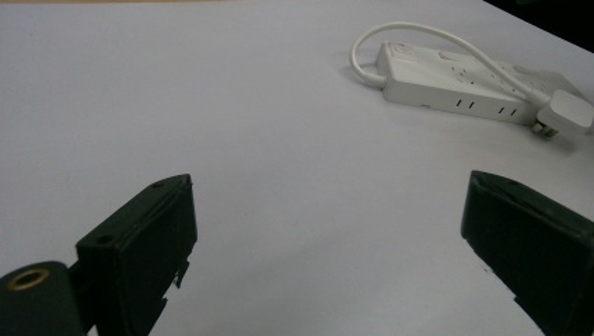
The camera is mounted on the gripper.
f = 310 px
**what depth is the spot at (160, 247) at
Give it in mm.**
approximately 73 millimetres

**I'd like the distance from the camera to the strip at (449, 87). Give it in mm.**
approximately 286 millimetres

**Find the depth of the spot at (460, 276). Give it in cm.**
approximately 17.6 centimetres

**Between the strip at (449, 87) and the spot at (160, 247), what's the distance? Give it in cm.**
approximately 29.3 centimetres

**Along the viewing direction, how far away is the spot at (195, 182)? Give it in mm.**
approximately 195 millimetres

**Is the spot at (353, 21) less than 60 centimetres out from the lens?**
yes

